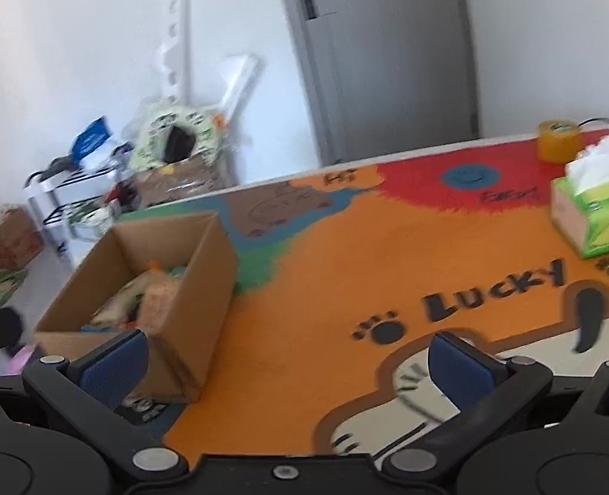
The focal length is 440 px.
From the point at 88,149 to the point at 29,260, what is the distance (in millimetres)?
888

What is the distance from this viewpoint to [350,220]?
611mm

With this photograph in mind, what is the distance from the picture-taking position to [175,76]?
1871 mm

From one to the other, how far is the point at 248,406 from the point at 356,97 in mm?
1881

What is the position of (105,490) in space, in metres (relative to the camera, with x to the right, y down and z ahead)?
(-0.026, 0.033, 0.048)

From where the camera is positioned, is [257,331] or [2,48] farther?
[2,48]

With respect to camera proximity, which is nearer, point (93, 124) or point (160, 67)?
point (160, 67)

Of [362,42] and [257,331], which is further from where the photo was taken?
[362,42]

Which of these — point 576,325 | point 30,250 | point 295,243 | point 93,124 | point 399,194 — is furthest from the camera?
point 30,250

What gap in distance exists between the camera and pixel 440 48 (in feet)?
6.176

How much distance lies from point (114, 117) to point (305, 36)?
3.456 feet

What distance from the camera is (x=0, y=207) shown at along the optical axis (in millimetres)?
2296

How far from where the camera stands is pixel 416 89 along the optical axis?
2.000m

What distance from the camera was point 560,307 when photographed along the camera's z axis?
1.269 feet

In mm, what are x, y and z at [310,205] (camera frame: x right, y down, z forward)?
(10, -64, 674)

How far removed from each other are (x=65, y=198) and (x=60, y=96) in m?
0.606

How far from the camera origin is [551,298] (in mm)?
400

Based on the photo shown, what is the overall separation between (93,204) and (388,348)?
1954mm

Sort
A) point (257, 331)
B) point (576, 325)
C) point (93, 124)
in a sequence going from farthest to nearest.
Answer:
point (93, 124) > point (257, 331) > point (576, 325)

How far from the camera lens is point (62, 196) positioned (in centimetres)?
227.4

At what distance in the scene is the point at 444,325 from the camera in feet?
1.346

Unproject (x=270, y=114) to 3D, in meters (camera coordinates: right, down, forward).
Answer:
(-0.164, -0.643, 2.063)

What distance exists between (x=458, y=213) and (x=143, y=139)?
155.7 cm
